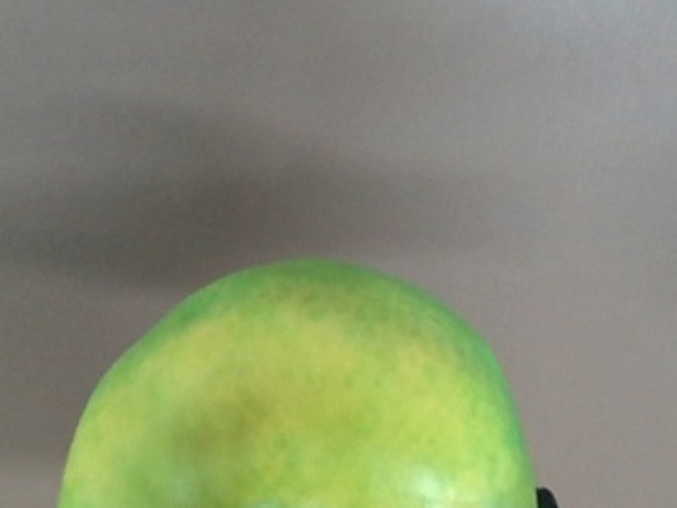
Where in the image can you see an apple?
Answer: 298,500
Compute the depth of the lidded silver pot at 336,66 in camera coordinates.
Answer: This photo doesn't show any lidded silver pot.
